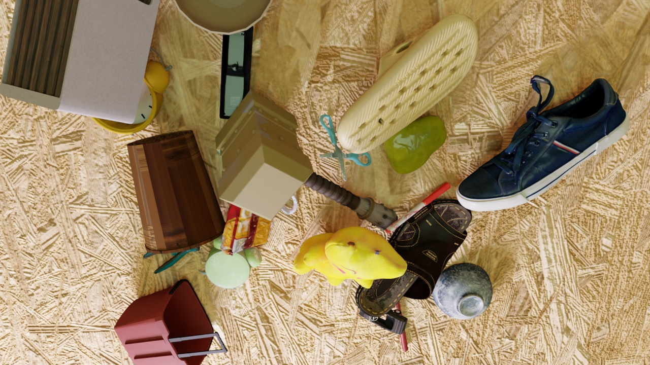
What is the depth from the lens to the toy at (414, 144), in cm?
76.6
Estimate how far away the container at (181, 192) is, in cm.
74.5
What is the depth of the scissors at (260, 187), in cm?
80.1
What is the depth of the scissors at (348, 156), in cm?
74.5
